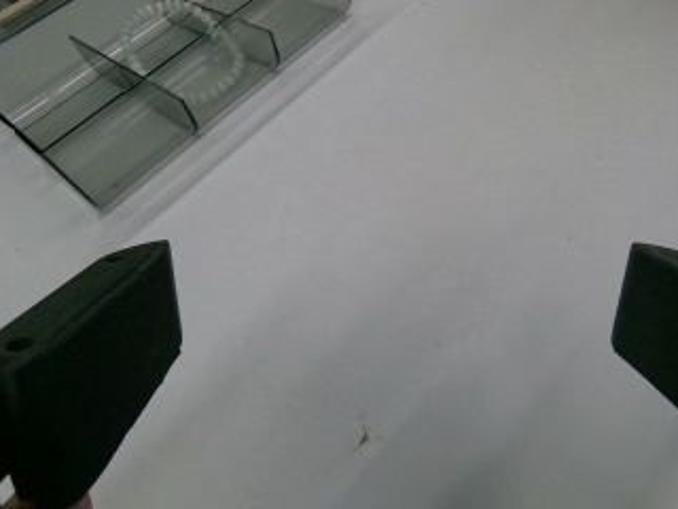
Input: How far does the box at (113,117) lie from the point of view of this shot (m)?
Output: 0.26 metres
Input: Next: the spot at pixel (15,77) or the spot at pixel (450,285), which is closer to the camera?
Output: the spot at pixel (450,285)
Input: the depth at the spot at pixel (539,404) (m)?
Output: 0.14 metres
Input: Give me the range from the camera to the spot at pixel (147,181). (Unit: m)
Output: 0.23 metres
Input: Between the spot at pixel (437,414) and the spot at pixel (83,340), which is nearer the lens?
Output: the spot at pixel (83,340)
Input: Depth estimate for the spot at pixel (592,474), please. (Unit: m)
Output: 0.13 metres
